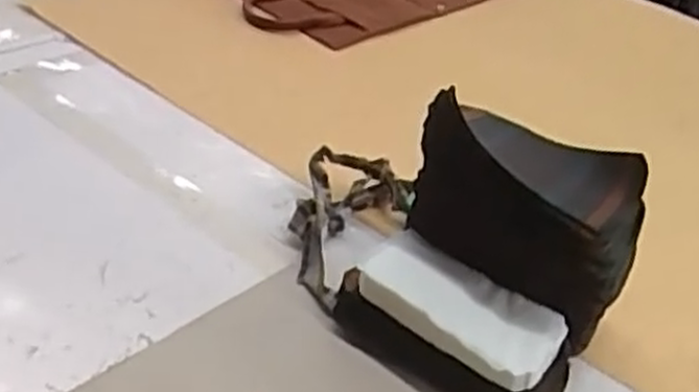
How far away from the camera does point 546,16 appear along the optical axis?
120.7 cm

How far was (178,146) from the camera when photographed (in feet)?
2.769

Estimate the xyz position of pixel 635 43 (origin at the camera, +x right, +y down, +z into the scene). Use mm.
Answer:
(387, -206, 1121)

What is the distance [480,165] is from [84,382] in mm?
318

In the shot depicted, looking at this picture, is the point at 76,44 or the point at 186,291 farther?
the point at 76,44

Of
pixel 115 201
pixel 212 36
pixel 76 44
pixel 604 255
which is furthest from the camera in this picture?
pixel 212 36

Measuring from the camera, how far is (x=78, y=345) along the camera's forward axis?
0.582 metres

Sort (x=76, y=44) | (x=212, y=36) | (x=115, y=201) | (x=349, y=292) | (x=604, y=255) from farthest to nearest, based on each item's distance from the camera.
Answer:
(x=212, y=36) → (x=76, y=44) → (x=115, y=201) → (x=349, y=292) → (x=604, y=255)

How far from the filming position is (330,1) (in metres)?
1.156

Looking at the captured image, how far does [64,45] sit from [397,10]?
0.453 meters

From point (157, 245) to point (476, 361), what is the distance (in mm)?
291

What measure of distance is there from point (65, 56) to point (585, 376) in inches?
26.78

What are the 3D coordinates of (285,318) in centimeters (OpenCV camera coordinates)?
(-5.0, 9.6, 63.9)

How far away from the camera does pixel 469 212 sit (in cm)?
61.4

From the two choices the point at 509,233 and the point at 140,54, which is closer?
the point at 509,233

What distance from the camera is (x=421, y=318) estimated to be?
1.930 feet

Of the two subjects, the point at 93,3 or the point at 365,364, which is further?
the point at 93,3

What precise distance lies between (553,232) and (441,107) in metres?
0.130

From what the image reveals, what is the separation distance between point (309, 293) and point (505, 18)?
2.262ft

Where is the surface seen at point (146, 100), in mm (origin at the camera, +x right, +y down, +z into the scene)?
(-226, -106, 915)

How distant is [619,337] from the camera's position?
25.84 inches

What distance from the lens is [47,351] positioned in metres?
0.571

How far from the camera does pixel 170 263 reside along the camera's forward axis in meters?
0.676
